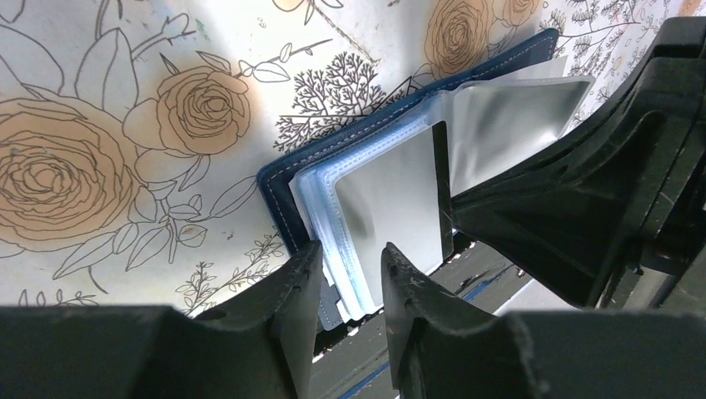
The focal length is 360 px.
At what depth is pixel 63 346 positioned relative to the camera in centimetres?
3.2

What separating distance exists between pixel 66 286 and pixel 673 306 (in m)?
0.18

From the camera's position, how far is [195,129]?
0.339 ft

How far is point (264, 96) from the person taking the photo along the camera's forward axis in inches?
4.37

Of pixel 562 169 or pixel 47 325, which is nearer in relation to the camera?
pixel 47 325

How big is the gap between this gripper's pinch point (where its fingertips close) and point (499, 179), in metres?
0.08

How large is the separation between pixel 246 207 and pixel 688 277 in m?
0.14

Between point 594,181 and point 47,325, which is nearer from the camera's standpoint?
point 47,325

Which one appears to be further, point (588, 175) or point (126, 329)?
point (588, 175)

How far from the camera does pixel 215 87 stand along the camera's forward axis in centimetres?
10.1

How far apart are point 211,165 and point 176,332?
3.41 inches

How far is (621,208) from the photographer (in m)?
0.11

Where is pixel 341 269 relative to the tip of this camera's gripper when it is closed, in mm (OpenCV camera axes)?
(-3, 10, 6)

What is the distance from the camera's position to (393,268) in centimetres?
11.0

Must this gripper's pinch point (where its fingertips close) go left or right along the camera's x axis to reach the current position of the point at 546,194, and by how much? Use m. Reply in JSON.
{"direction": "right", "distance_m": 0.075}

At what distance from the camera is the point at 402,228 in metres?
0.17

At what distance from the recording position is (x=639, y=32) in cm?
24.4

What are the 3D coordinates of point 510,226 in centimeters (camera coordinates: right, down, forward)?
(7.1, 1.1, 16.2)

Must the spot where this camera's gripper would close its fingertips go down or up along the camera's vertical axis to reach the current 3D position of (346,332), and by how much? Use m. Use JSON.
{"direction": "down", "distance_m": 0.056}

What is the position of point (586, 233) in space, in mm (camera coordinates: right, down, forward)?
(86, 11, 132)

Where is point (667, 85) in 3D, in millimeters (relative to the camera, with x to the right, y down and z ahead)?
(77, -29, 87)

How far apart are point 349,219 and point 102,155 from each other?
84mm

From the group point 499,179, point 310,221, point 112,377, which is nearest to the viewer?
point 112,377

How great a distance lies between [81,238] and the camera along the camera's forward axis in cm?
9.9

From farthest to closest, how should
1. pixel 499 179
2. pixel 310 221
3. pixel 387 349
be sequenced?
pixel 499 179 → pixel 310 221 → pixel 387 349

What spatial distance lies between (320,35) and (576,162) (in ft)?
0.31

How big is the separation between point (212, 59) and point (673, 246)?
5.75 inches
